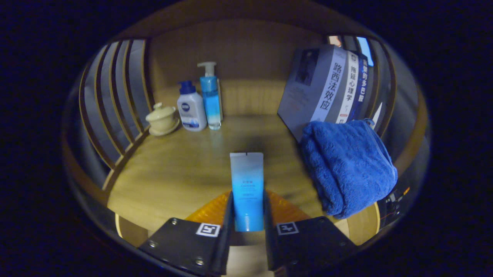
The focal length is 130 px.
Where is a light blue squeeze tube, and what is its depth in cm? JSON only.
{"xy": [247, 189], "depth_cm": 12.1}
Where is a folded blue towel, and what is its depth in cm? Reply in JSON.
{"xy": [346, 165], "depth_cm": 11.9}
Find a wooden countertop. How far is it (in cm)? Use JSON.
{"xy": [181, 169], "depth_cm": 18.9}
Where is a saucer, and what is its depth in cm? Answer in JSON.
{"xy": [165, 132], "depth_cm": 25.7}
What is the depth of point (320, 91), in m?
0.18
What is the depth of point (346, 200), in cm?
9.5
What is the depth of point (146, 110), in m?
0.25
